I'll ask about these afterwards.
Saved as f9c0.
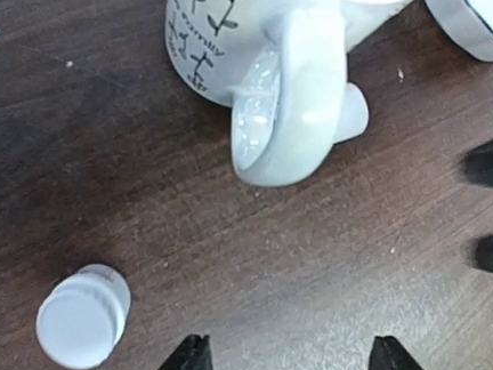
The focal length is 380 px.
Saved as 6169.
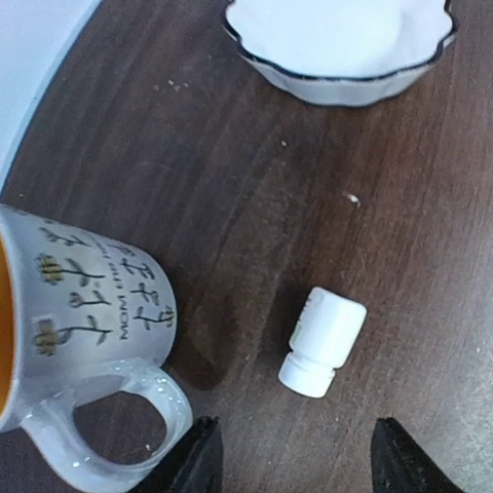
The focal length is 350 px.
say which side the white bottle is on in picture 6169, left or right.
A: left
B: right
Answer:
B
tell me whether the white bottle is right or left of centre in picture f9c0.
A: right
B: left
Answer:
B
